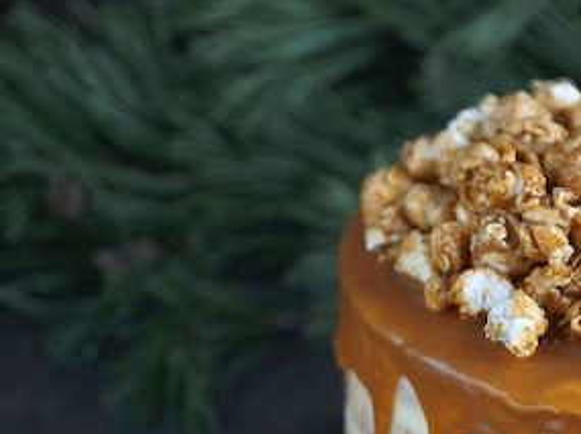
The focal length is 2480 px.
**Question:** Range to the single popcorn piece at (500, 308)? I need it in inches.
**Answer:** 28.8 inches.

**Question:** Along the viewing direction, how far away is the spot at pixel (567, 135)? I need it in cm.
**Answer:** 79.3 centimetres.

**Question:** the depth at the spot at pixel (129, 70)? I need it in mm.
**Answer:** 1037 millimetres.

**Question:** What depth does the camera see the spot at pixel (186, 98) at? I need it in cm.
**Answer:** 100.9 centimetres.

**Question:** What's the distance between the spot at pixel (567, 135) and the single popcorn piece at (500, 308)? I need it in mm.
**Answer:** 86 millimetres.

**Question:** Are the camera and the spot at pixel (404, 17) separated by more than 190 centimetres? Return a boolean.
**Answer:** False

